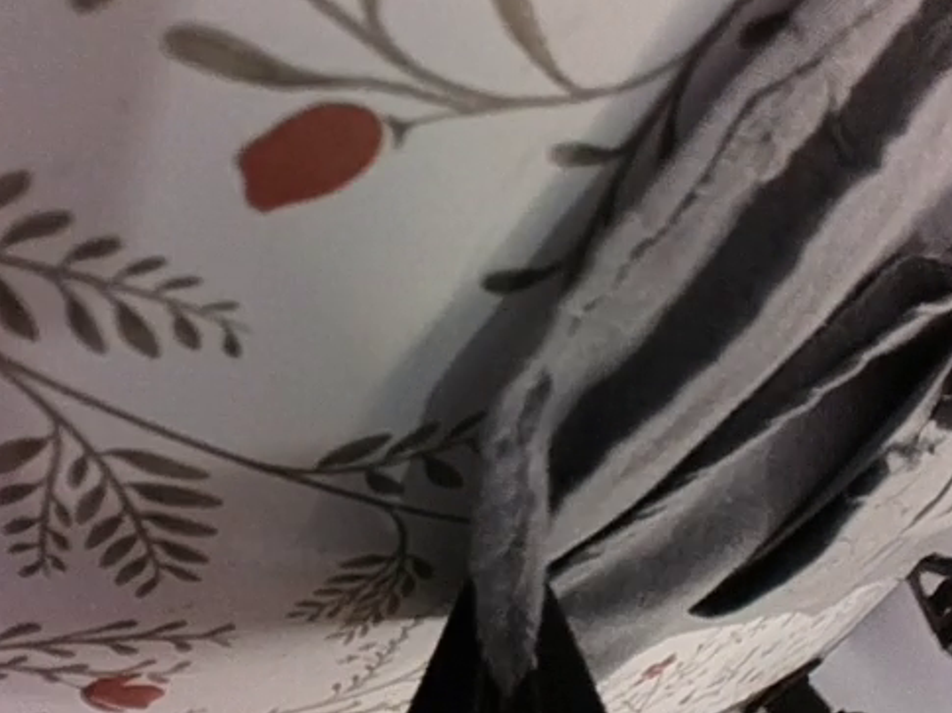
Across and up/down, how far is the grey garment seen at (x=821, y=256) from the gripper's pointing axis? right 38 millimeters and up 56 millimeters
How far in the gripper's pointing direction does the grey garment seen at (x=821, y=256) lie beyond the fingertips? 7 millimeters
